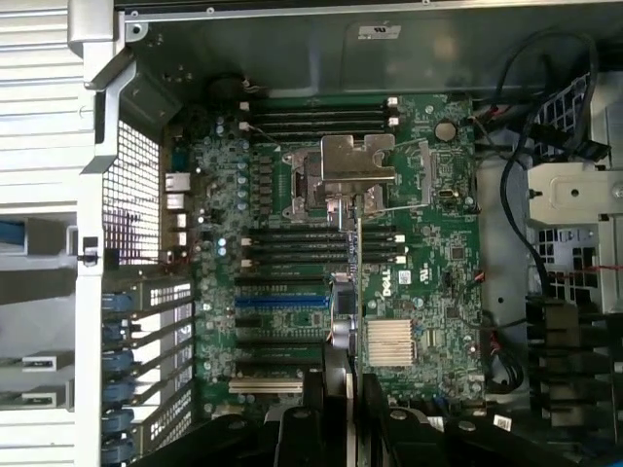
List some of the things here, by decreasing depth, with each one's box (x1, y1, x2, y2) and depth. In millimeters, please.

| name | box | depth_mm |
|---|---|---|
| black cable | [472, 90, 543, 106] | 373 |
| black cable | [486, 380, 513, 395] | 373 |
| silver heatsink | [367, 319, 415, 367] | 373 |
| black cable | [497, 348, 525, 390] | 369 |
| black cable | [497, 355, 517, 392] | 359 |
| black cable | [204, 72, 246, 89] | 354 |

